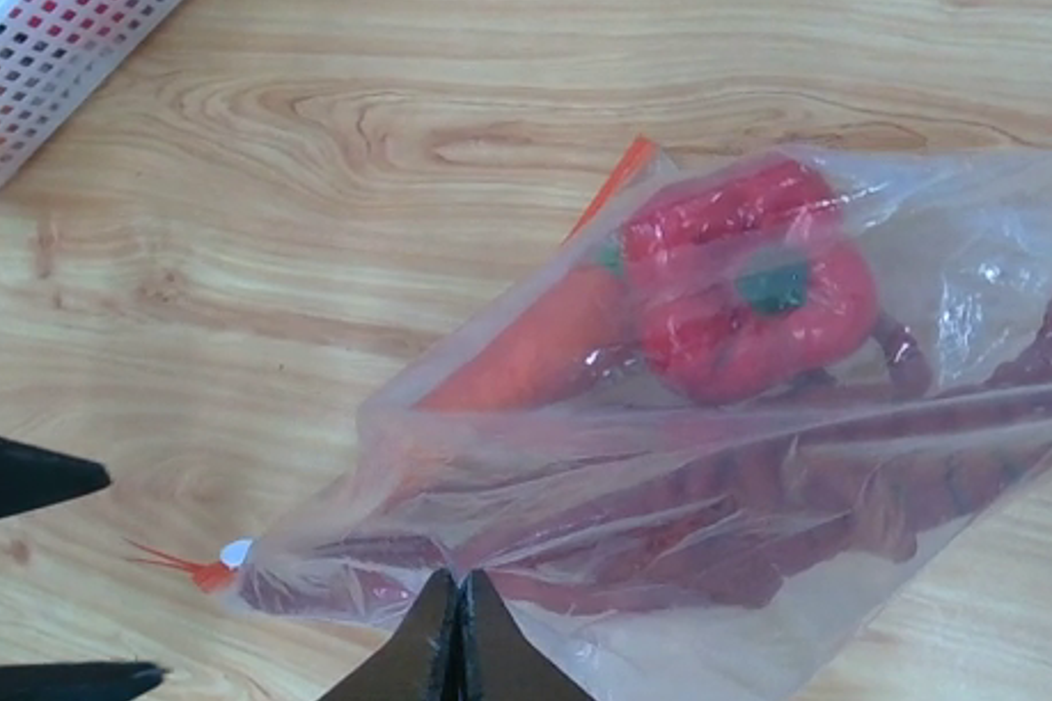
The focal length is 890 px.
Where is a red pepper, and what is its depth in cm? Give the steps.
Pixel: (755, 298)
Endpoints: (638, 316), (853, 245)
Size in the image = √((853 − 638)² + (316 − 245)²) = 226 px
True size ≈ 8.4 cm
Distance from the camera = focal length × true size / size in the image = 890 × 8.4 / 226 = 33.1 cm
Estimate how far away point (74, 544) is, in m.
0.481
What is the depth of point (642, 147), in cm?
37.6
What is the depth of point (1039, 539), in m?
0.317
